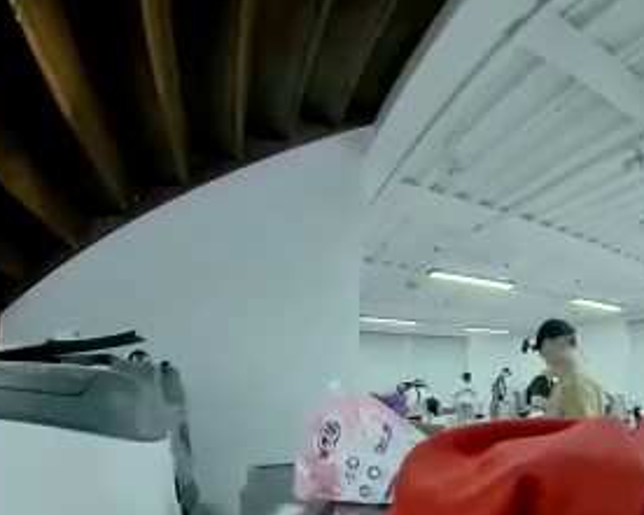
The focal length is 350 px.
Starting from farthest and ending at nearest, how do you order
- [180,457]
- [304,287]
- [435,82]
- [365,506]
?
1. [304,287]
2. [435,82]
3. [180,457]
4. [365,506]

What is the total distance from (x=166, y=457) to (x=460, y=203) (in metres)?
2.88

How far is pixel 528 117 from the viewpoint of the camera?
6.262 ft

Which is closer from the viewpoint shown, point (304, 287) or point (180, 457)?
point (180, 457)

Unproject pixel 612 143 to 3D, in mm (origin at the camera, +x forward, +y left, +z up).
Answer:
(1838, -1735, 887)

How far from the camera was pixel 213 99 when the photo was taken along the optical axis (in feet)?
4.82

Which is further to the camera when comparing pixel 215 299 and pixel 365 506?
pixel 215 299

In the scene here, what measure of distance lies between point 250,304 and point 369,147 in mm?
1103

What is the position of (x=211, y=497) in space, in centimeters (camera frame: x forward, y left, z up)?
(146.4, 59.8, -105.5)

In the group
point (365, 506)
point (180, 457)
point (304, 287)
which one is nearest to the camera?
point (365, 506)

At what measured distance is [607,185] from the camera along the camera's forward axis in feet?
7.32

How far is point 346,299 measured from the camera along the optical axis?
1.92m

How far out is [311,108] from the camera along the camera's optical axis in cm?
191.6

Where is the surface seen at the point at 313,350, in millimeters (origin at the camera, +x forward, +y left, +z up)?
(1791, 54, -460)

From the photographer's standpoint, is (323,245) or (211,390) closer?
(211,390)

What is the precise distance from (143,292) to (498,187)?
2480mm

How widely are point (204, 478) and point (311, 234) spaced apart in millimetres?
1304

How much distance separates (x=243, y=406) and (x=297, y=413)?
0.855 feet

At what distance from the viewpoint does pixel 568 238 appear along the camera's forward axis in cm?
304.3

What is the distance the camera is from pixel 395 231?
3.64 metres

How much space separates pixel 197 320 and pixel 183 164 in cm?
67.9

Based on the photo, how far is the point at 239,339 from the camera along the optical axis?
171.1cm

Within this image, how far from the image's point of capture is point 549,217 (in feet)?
9.56
